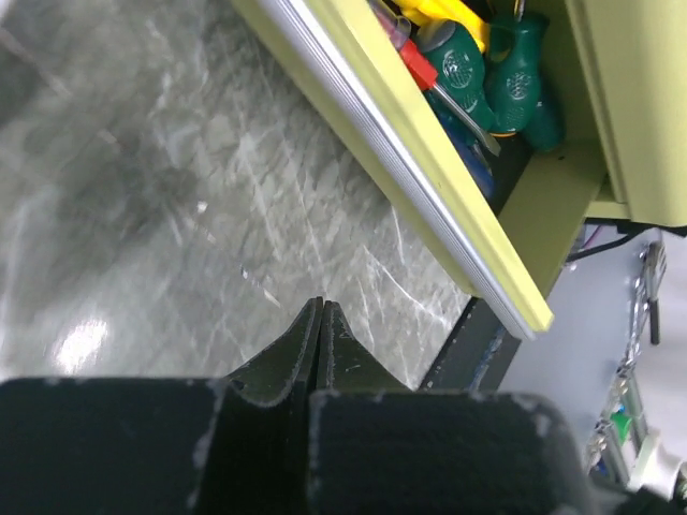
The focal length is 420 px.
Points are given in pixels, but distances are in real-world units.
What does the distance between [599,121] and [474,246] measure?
9.7cm

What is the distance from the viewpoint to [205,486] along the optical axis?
3.3cm

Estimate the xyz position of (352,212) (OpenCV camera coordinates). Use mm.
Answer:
(8, -34, 302)

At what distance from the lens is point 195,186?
0.744ft

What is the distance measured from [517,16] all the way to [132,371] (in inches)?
10.27

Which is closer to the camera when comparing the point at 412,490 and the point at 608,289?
the point at 412,490

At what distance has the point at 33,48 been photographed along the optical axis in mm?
174

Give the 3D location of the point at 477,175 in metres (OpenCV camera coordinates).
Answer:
(0.072, -0.045, 0.223)

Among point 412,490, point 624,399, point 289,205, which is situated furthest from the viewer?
point 624,399

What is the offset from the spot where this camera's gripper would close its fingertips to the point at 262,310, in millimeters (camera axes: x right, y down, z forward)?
(-44, 14, 115)

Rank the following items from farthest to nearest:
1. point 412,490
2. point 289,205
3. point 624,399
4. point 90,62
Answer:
1. point 624,399
2. point 289,205
3. point 90,62
4. point 412,490

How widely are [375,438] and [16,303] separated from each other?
0.210 metres

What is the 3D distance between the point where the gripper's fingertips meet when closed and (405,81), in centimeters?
8.0

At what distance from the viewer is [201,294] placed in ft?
0.777

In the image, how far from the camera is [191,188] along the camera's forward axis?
22.5 cm

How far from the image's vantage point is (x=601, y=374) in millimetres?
732

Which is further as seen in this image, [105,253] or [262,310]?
[262,310]

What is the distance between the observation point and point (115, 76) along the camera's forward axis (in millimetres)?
195

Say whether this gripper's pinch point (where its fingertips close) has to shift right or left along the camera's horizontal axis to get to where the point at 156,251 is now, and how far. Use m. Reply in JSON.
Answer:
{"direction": "left", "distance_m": 0.091}

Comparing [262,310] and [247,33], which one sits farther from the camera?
[262,310]

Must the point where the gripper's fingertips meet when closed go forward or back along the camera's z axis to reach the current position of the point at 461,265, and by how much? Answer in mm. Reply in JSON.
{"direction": "forward", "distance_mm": 43}

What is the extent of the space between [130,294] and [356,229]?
157 mm

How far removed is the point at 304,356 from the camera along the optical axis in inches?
3.64

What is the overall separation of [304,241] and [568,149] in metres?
0.181

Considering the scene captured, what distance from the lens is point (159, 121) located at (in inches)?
8.27

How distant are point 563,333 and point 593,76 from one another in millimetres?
479

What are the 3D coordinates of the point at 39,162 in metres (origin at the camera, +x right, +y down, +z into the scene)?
(-0.132, -0.042, 0.181)
